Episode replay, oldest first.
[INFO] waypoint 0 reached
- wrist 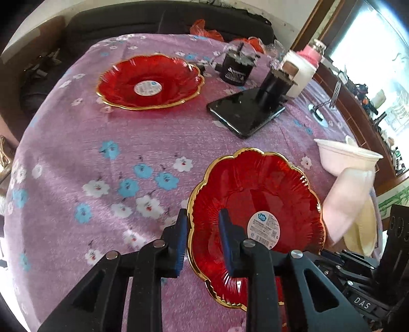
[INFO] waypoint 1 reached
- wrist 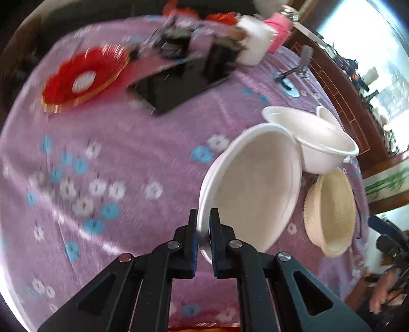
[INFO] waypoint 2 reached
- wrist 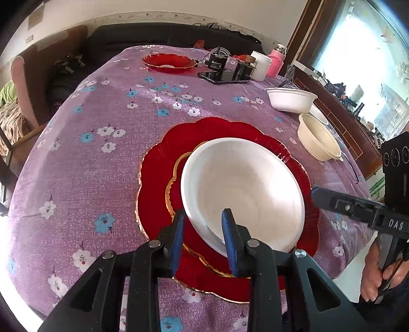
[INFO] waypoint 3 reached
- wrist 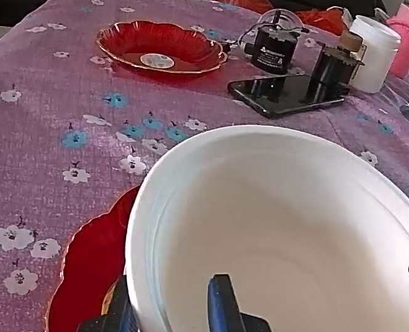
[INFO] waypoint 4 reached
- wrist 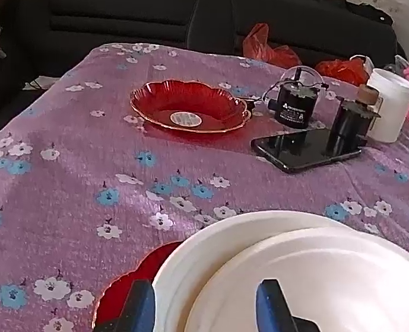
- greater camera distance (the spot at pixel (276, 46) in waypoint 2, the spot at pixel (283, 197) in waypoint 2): The spot at pixel (276, 46) in waypoint 2.
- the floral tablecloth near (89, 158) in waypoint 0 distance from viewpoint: 0.139 m.
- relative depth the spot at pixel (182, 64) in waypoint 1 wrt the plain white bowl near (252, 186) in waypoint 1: 0.078 m.
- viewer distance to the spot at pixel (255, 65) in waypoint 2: 0.452 m.
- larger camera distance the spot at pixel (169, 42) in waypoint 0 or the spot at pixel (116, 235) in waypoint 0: The spot at pixel (169, 42) in waypoint 0.
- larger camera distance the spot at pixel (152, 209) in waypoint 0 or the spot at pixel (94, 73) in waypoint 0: The spot at pixel (94, 73) in waypoint 0.
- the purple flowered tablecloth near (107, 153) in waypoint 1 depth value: 0.152 m.
